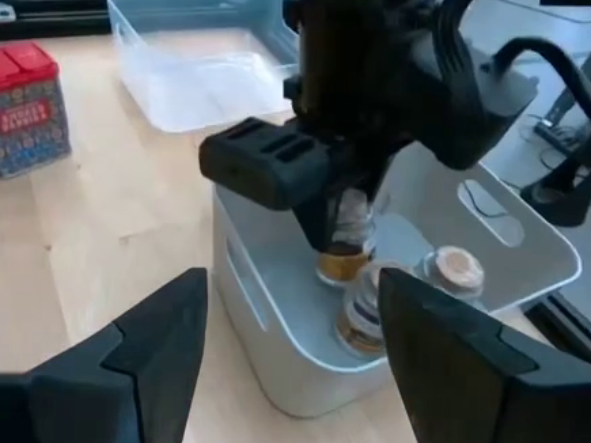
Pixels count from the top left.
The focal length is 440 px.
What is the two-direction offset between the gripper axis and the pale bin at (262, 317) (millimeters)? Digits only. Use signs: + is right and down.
[-4, 74]
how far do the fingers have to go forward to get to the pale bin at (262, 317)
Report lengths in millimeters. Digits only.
93
